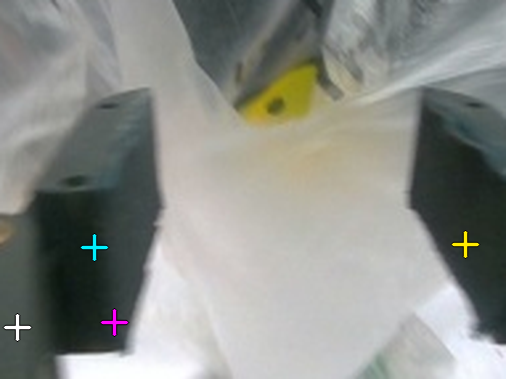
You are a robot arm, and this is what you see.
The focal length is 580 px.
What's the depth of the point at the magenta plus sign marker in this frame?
0.087 m.
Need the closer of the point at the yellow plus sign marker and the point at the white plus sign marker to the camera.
The point at the white plus sign marker.
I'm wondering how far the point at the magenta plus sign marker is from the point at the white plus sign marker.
0.027 m.
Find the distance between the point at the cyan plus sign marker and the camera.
0.082 m.
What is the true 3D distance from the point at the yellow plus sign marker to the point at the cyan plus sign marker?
0.059 m.
